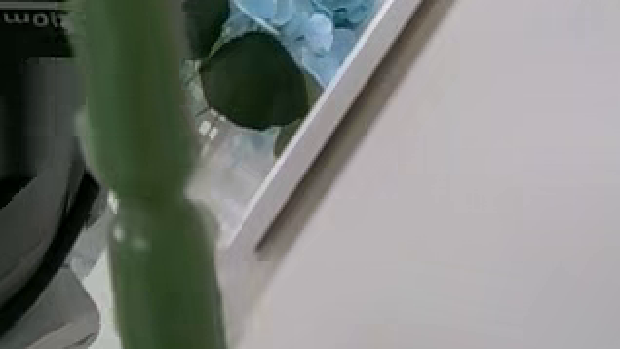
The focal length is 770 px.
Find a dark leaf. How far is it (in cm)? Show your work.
Position in the image: (260, 82)
Edge pixels: (233, 39), (271, 125)
Size in the image = √((271 - 233)² + (125 - 39)²) = 94 px
Real size ≈ 8.4 cm
Depth = focal length · real size / size in the image = 770 · 8.4 / 94 = 68.8 cm
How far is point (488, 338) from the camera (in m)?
0.379
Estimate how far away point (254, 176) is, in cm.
72.9
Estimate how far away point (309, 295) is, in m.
0.542
